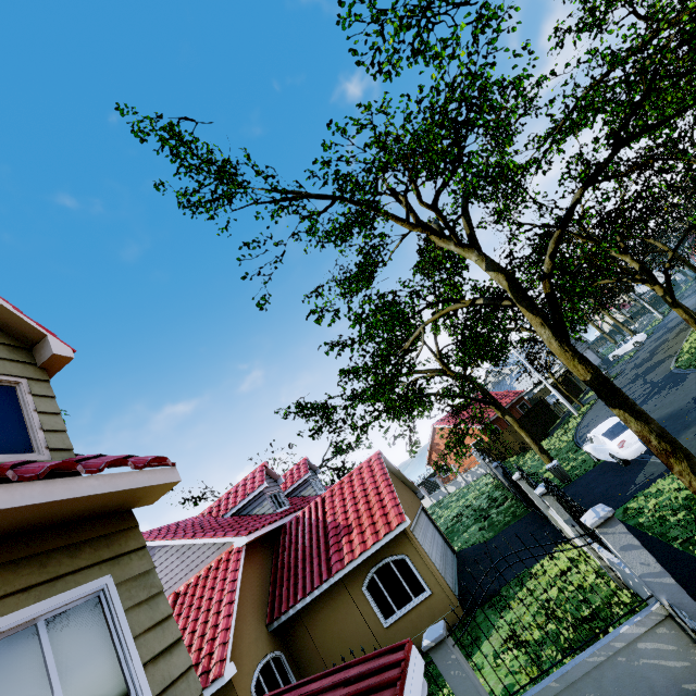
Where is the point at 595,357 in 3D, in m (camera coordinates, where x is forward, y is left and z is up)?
(47.72, -33.93, -1.27)

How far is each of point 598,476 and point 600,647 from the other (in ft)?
38.0

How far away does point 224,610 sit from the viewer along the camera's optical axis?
11.3 m

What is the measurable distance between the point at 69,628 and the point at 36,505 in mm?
1081

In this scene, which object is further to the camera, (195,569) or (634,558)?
(195,569)

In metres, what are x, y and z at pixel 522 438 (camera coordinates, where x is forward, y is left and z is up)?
(30.30, -15.20, -7.91)

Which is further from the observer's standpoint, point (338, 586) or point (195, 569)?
point (195, 569)

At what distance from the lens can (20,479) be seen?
2.81 m

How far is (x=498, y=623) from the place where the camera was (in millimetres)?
9664

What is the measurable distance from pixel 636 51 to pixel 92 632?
14710 millimetres

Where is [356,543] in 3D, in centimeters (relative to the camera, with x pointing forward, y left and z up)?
(1248, -29, -700)

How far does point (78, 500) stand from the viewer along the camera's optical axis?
318cm

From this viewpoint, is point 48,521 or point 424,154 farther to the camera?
point 424,154

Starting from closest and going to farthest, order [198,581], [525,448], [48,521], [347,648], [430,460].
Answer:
[48,521]
[347,648]
[198,581]
[525,448]
[430,460]

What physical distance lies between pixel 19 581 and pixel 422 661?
132 inches

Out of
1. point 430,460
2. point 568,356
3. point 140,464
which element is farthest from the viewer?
point 430,460

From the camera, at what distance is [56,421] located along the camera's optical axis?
401 centimetres

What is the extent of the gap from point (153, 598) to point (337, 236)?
12.9m

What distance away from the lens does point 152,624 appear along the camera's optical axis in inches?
134

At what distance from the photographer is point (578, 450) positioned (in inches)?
806

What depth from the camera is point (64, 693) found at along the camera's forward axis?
262 cm

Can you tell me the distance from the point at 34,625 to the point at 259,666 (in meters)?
11.4

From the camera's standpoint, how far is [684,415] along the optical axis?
14.2m
